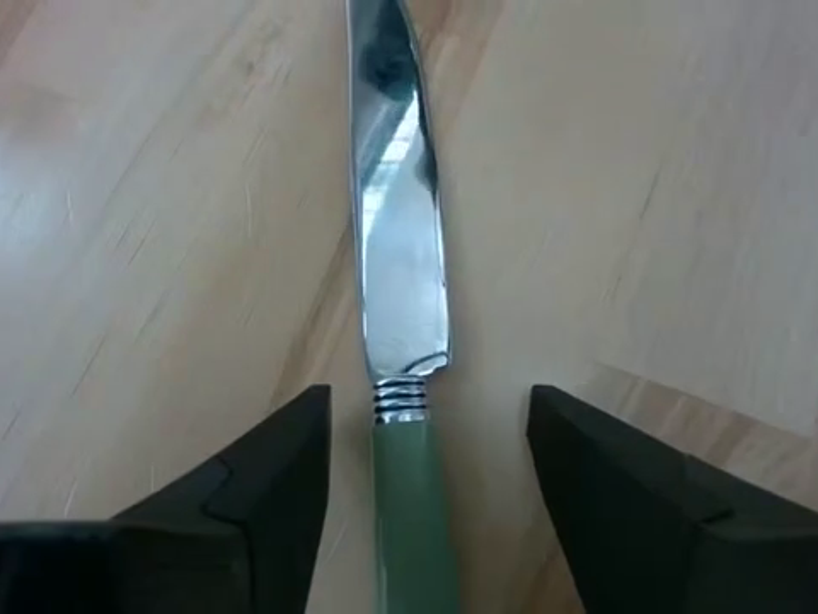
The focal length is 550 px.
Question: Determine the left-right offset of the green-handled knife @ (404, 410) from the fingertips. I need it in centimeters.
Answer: Left: 0.6 cm.

